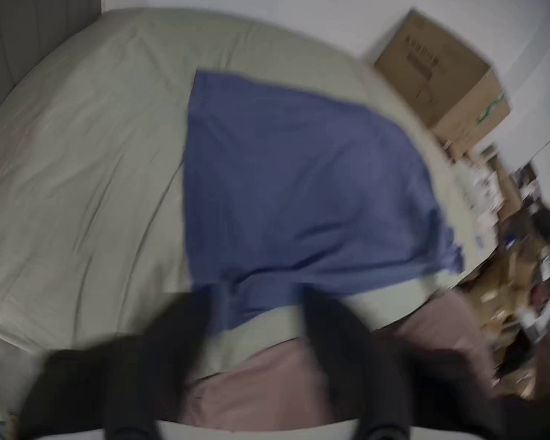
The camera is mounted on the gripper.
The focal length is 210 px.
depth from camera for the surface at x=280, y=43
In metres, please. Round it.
0.50 metres
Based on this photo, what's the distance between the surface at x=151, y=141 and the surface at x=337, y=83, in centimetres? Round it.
53 centimetres
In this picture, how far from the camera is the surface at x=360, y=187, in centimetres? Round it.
34 centimetres
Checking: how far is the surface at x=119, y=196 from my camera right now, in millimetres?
191 millimetres
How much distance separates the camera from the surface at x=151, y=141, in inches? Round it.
9 inches
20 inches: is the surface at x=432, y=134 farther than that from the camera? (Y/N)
Y
